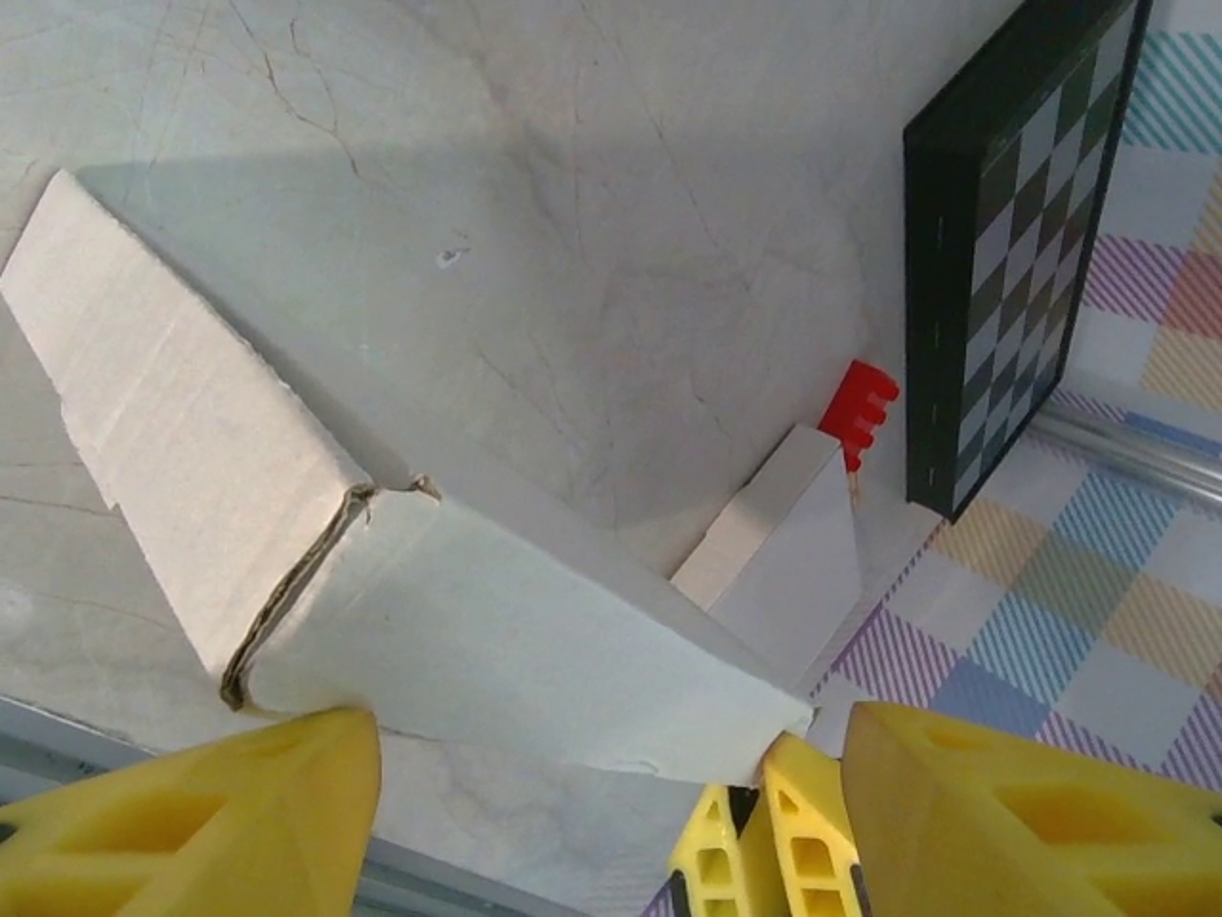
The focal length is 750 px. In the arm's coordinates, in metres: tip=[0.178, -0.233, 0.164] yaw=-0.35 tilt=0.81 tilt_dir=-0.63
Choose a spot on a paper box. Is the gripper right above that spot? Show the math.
Paper box: pixel (478, 631)
Where the gripper would land: (495, 648)
Error right in the image ≈ -0.002 m
Error up in the image ≈ 0.005 m
Image right, in the arm's axes = (cos(yaw), sin(yaw)) = (cos(-0.35), sin(-0.35)) = (0.939, -0.343)
Image up, in the arm's axes = (-sin(yaw), cos(yaw)) = (0.343, 0.939)
Move = error right · image right + error up · image up = -0.002 · (0.939, -0.343) + 0.005 · (0.343, 0.939) = (0.000, 0.005) m
Goal = tip + move = (0.178, -0.233) + (0.000, 0.005) = (0.178, -0.228) m
Length of the move = √(0.000² + 0.005²) = 0.005 m
Lined up (within 0.02 m)? 0.005 < 0.02, so yes
